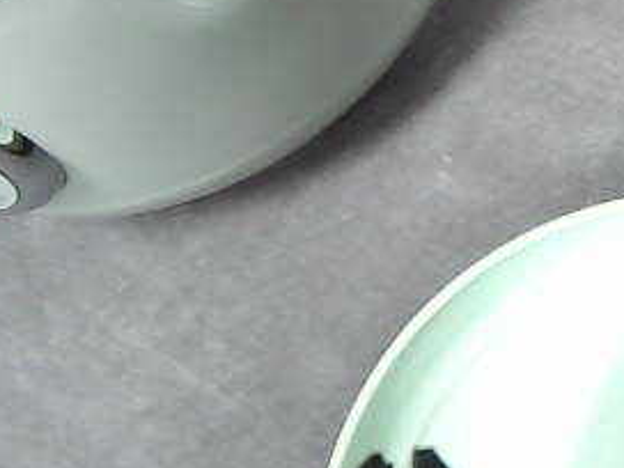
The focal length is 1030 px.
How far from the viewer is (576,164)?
313 millimetres

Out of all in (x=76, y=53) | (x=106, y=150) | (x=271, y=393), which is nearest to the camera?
(x=76, y=53)

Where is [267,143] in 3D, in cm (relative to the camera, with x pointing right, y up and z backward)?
(-1.3, 2.7, -30.9)

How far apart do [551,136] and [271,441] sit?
128 mm

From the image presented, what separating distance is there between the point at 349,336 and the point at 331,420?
2.7cm

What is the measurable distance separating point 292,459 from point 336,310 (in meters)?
0.047

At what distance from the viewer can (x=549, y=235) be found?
28.0 cm

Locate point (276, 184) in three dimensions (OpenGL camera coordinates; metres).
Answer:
(-0.012, 0.017, -0.349)

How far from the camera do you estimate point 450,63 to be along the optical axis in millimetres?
340

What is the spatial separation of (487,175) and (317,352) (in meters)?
0.077

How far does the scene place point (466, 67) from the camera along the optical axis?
338 mm

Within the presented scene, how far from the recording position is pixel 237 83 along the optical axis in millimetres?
282

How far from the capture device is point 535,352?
290mm

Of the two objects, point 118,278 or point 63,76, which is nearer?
point 63,76

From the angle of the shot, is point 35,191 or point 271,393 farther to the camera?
point 271,393

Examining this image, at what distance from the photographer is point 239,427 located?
0.324m

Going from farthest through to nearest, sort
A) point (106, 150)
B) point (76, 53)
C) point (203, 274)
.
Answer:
point (203, 274) > point (106, 150) > point (76, 53)

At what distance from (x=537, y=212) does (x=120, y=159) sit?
0.407ft

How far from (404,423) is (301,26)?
0.113m

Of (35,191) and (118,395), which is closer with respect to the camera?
(35,191)

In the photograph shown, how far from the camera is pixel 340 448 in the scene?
0.920 feet

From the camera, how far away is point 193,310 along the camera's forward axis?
1.128ft

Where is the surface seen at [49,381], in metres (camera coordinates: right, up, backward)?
(-0.087, -0.049, -0.354)
